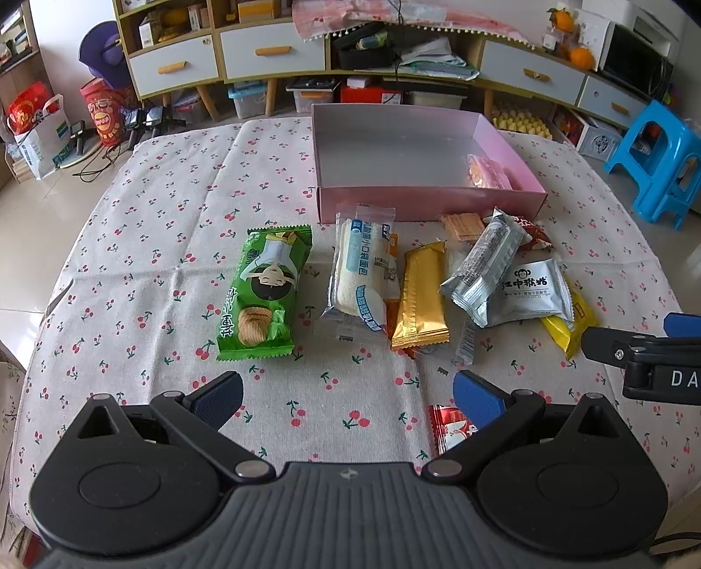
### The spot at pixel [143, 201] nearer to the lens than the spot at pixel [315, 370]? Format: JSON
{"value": false}

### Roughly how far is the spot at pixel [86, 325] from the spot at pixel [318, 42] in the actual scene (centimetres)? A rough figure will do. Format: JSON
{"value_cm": 107}

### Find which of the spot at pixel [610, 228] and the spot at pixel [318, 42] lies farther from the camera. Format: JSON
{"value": "spot at pixel [318, 42]"}

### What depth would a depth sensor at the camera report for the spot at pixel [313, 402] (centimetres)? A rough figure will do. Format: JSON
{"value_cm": 22}

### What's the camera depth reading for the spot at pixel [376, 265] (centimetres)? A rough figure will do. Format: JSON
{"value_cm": 25}

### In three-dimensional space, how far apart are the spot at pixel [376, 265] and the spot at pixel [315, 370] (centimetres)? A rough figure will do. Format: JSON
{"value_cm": 9}

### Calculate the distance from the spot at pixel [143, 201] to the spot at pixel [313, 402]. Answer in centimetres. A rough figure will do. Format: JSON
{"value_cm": 33}

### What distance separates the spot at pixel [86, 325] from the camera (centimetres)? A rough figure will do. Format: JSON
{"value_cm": 25}

